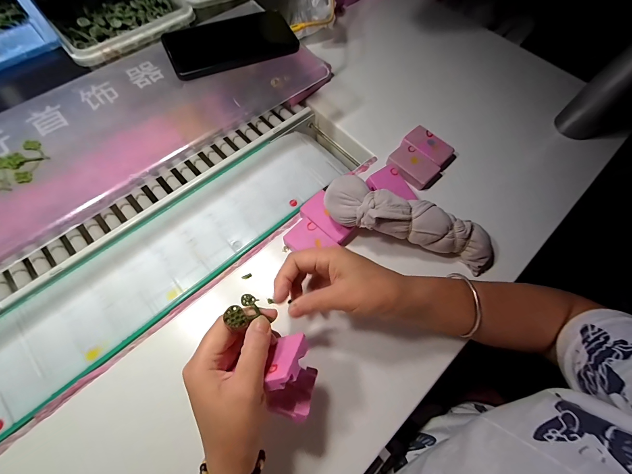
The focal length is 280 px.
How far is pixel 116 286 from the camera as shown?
1.080 ft

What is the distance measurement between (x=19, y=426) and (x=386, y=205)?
43.7cm

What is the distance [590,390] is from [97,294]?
0.513 m

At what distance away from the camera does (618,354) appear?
0.236 meters

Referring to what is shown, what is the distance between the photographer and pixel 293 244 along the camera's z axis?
1.170 feet

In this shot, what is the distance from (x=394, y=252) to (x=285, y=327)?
0.170 metres

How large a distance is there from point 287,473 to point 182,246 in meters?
0.274

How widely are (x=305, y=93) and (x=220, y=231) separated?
0.277m

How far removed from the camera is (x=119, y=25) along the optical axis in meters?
0.369

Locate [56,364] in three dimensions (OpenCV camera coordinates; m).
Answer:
(-0.275, 0.135, 0.297)

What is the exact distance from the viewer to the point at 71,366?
0.977 feet

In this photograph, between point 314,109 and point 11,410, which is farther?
point 314,109

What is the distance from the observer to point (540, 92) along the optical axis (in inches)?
19.23

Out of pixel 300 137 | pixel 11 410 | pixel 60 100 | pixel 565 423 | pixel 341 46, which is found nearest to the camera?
pixel 565 423

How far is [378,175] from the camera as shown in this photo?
39.0 cm

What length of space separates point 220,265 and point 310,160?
7.86 inches

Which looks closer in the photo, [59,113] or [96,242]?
[59,113]

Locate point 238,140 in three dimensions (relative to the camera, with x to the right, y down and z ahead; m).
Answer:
(-0.122, -0.153, 0.442)

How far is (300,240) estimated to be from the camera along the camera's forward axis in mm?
358

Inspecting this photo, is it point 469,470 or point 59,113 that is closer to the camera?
point 469,470

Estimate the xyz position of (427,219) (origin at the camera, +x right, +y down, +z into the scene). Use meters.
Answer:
(0.132, -0.021, 0.332)

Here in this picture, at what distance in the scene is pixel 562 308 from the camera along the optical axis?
29.2 centimetres

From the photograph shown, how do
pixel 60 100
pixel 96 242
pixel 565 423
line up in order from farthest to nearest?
pixel 96 242, pixel 60 100, pixel 565 423
